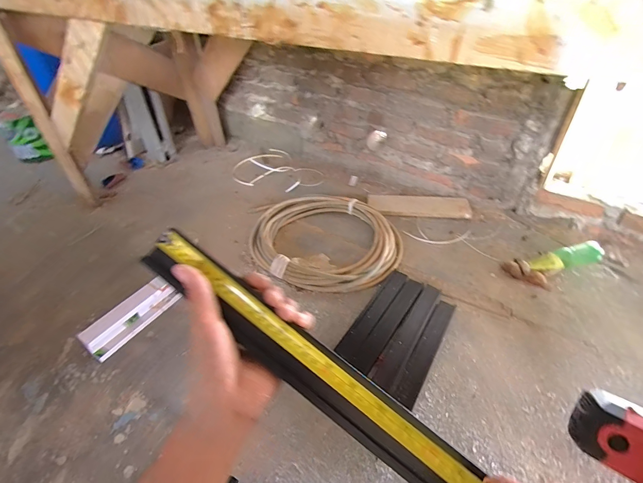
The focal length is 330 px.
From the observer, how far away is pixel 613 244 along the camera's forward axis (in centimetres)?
103.3

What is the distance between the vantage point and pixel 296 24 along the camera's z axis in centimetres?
40.1

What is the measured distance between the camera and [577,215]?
1065 millimetres

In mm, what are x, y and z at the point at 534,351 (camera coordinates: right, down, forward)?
(497, 255, 776)

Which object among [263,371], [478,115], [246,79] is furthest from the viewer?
[246,79]

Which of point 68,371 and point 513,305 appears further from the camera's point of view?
point 513,305

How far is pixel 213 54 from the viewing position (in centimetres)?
117.0

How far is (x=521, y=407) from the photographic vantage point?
2.239 feet

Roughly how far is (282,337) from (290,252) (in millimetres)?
780

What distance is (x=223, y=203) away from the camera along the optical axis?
49.45 inches

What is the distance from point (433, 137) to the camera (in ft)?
3.85

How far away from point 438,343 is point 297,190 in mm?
787

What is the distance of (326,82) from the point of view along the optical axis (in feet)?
4.07

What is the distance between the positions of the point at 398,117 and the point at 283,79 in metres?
0.50

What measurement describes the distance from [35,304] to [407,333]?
97.8cm

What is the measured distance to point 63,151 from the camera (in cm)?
102.3

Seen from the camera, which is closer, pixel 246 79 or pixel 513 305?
pixel 513 305

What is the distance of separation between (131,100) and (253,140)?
0.52m

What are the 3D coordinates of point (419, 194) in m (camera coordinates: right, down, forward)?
(0.372, -0.177, 1.260)

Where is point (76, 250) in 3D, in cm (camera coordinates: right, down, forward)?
(-77.5, 2.9, 105.2)

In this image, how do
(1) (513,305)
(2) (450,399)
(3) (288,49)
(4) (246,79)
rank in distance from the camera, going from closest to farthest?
1. (2) (450,399)
2. (1) (513,305)
3. (3) (288,49)
4. (4) (246,79)

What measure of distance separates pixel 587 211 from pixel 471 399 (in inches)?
29.78

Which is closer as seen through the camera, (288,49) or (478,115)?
(478,115)
